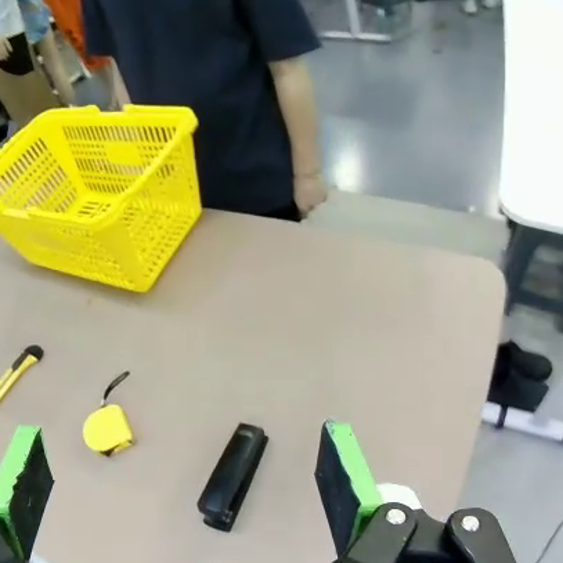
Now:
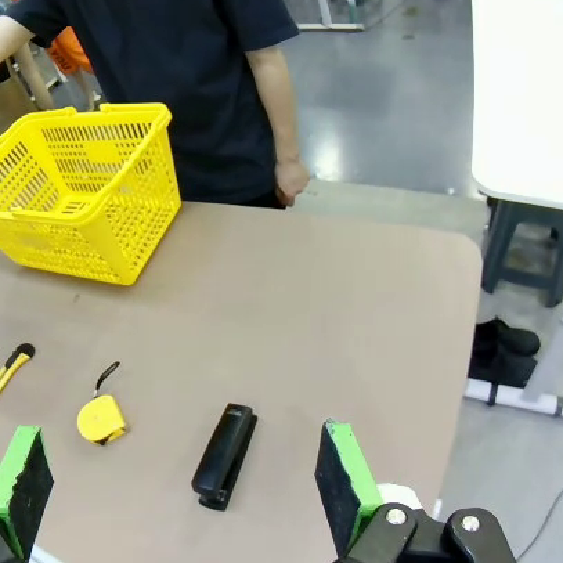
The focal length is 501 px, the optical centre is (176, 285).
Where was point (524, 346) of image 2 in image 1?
[536, 370]
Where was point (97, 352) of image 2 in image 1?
[107, 359]
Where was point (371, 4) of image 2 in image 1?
[400, 16]
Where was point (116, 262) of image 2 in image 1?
[131, 267]
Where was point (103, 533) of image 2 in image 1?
[102, 546]
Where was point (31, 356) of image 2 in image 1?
[39, 358]
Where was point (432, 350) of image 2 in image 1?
[450, 379]
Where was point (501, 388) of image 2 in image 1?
[510, 411]
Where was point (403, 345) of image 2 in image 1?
[421, 371]
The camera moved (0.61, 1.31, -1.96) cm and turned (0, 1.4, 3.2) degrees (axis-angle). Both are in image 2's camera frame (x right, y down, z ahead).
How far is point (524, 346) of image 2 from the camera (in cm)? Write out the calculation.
Same point in image 1: (536, 370)
Lens distortion: too large to triangulate
Depth by eye ~ 123.5 cm
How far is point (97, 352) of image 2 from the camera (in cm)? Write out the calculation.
Same point in image 1: (107, 359)
Lens distortion: small
Without the rotation = (107, 359) rotated by (0, -1.4, -3.2) degrees = (99, 363)
Disparity in y = 363 - 352 = 11 px
Pixels from centre = 363 - 285 = 78 px
Depth = (focal length * move down - pixels from centre * move ahead) / disparity = (501 * 1.31 - 78 * (-1.96)) / 11 = (656.31 - (-152.88)) / 11 = 809.19 / 11 = 73.6 cm
